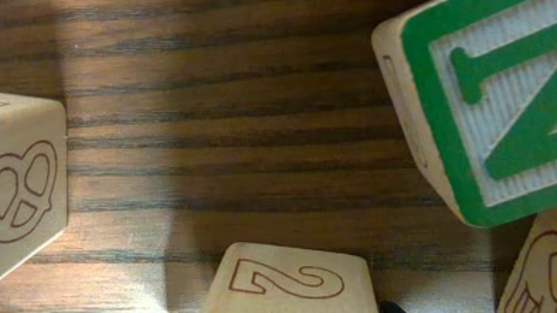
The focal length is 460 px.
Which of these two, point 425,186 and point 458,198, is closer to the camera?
point 458,198

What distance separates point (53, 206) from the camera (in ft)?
0.305

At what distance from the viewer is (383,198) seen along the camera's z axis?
9.3 cm

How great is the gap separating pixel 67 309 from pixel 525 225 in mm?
102

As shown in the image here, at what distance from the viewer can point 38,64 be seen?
9.2cm

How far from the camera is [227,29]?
88 mm

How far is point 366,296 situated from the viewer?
0.267 ft

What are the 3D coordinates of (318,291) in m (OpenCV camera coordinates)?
(0.007, 0.024, 0.079)

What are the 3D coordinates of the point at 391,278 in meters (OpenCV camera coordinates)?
(0.024, 0.026, 0.097)

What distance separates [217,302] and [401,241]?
42mm

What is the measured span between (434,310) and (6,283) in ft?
0.324

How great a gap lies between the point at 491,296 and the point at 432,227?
0.79 inches

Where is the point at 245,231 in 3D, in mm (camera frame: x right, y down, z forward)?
(-7, 16, 97)

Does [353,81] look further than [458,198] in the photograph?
Yes

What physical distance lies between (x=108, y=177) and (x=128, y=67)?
0.078 feet

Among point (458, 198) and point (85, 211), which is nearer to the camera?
point (458, 198)

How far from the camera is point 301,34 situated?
3.44 inches

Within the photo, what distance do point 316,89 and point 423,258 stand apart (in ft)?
0.134

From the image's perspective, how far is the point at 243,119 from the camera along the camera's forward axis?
0.092m

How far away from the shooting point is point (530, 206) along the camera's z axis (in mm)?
60

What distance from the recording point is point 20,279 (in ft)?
0.342
